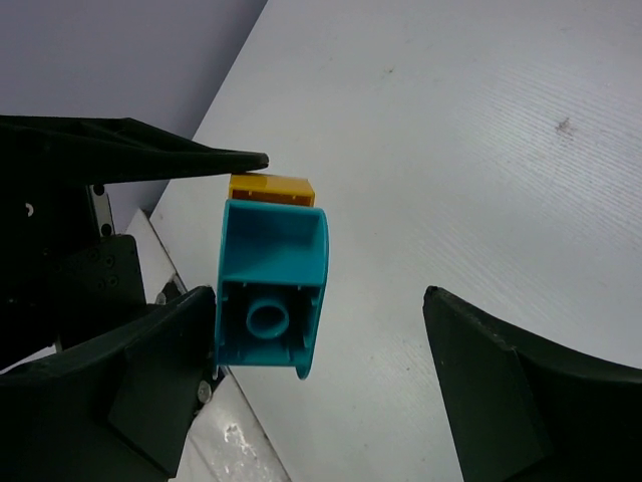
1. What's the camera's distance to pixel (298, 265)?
4.8in.
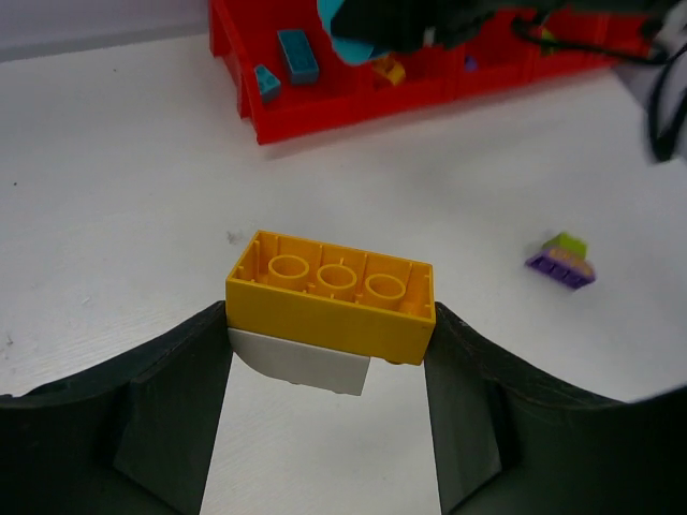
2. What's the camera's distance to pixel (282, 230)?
16.0in.
